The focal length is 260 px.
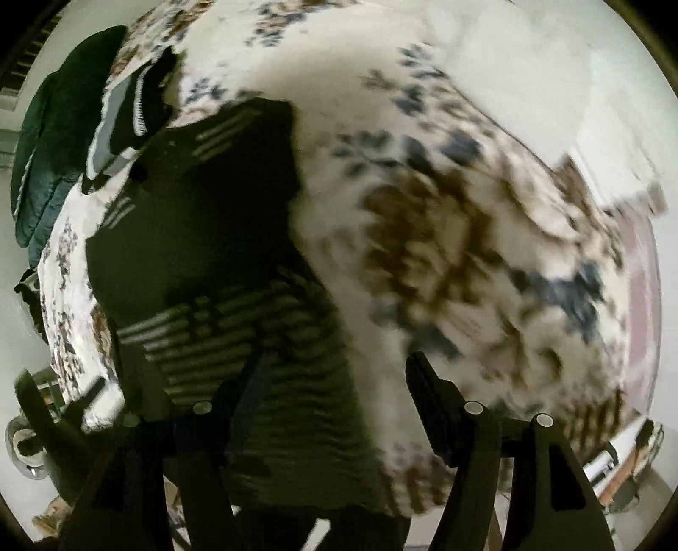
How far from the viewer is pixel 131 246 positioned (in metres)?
0.293

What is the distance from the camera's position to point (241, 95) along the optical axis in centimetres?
29.3

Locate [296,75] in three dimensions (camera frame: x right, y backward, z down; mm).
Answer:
(-55, -278, -304)

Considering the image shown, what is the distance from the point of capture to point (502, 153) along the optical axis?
0.232m

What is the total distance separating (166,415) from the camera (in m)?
0.292

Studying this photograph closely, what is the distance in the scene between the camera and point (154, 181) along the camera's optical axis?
0.299m

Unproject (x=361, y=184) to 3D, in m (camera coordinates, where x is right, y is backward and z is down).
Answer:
(0.029, -0.269, -0.114)

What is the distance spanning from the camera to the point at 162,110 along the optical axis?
30.5cm

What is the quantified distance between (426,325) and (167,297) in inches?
12.03

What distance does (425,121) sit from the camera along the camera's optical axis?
0.828 ft

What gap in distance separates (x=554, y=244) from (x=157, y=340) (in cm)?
50.9

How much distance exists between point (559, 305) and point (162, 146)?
59.2cm

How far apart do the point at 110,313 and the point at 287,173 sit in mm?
357

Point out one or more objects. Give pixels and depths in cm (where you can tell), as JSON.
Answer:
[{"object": "blanket", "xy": [466, 237], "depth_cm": 24.8}, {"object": "dark green quilted cover", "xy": [47, 148]}, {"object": "garment", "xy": [199, 237], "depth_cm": 28.0}]

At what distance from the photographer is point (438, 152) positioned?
0.824 ft
